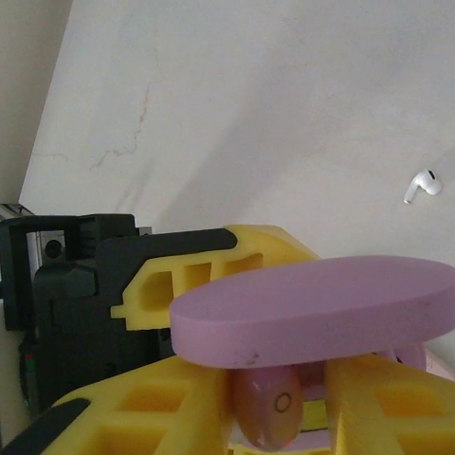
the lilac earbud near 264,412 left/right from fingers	Left: 0.3cm
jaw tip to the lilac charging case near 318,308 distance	4.0cm
